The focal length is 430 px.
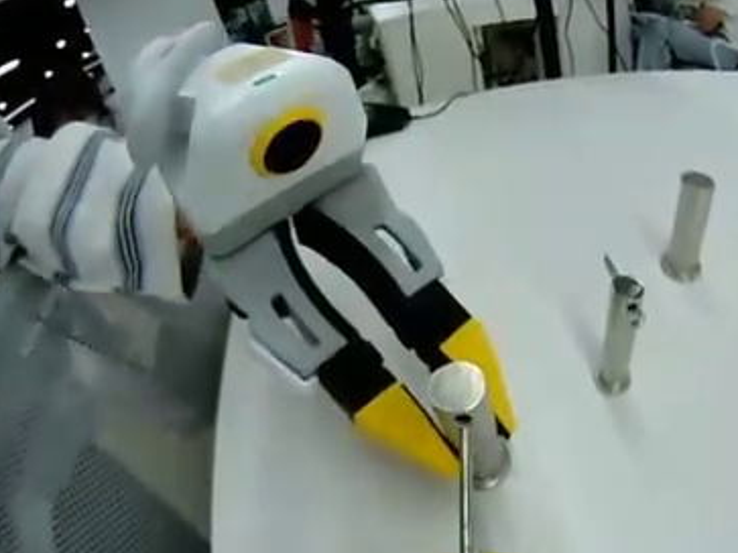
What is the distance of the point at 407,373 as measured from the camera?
222mm

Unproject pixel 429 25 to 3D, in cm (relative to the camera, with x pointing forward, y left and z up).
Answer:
(167.2, -20.4, 112.9)

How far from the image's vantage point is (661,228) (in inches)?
9.52

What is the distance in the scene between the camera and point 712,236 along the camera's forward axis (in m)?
0.22

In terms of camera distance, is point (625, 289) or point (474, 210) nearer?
point (625, 289)

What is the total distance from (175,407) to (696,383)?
0.994 feet

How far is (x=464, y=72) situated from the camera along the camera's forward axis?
1.80m

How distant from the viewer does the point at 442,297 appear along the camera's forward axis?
17.0cm

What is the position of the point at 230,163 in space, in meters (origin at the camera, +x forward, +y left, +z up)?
(0.129, 0.044, 0.037)

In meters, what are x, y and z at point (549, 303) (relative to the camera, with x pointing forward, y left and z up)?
(0.225, -0.100, -0.013)

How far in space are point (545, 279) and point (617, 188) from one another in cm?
12.0

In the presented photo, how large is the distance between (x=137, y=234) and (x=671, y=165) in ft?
1.27

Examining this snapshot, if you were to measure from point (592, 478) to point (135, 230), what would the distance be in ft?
0.82

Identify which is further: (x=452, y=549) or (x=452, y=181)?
(x=452, y=181)

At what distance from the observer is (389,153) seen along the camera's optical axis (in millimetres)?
441

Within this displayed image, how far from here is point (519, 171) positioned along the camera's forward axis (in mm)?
340

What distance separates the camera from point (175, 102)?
12.6 centimetres

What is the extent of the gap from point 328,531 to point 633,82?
600mm

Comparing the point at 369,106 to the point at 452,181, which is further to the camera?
the point at 369,106

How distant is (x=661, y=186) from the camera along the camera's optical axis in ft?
0.91

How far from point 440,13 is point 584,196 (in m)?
1.74

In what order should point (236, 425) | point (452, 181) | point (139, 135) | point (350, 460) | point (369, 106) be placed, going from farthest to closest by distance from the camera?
point (369, 106) > point (452, 181) > point (236, 425) > point (350, 460) > point (139, 135)

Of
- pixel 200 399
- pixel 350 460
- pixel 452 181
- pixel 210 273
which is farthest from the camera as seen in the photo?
pixel 452 181
